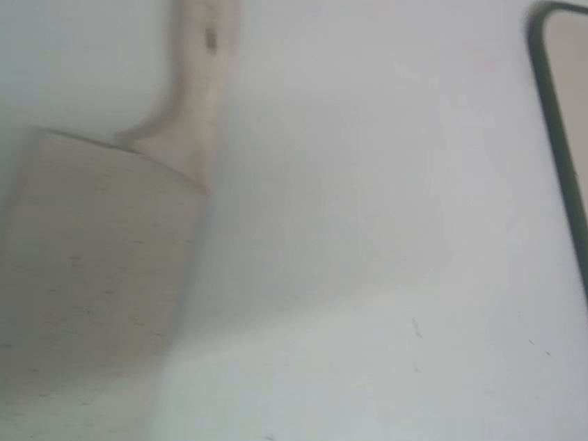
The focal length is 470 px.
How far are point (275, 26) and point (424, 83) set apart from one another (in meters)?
0.09

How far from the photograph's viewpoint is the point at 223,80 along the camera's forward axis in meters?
0.24

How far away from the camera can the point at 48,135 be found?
207mm

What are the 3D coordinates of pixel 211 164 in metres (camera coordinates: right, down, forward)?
(-0.036, -0.025, 0.224)

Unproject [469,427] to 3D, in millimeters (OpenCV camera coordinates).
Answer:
(91, 100, 232)

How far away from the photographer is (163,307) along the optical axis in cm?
20.5

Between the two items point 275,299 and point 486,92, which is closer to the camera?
point 275,299

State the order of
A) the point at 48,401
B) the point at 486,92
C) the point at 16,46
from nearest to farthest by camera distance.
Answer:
the point at 48,401, the point at 16,46, the point at 486,92

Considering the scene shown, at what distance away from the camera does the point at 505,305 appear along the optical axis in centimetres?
25.3

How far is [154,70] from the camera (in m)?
0.23

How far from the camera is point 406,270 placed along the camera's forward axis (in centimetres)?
24.0

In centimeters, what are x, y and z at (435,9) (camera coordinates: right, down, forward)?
(9.3, -13.0, 29.1)

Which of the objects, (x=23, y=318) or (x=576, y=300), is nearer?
(x=23, y=318)

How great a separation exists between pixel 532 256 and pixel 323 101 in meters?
0.15

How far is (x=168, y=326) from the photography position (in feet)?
0.67

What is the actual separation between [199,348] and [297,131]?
10.7cm

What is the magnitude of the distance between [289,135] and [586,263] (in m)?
0.20

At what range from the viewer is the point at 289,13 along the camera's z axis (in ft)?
0.85

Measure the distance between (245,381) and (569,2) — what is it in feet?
1.16

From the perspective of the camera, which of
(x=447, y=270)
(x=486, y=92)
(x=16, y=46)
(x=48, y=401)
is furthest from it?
(x=486, y=92)

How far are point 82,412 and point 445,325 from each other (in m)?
0.17

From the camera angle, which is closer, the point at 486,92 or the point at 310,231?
the point at 310,231

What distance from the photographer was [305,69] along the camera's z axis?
25.2cm
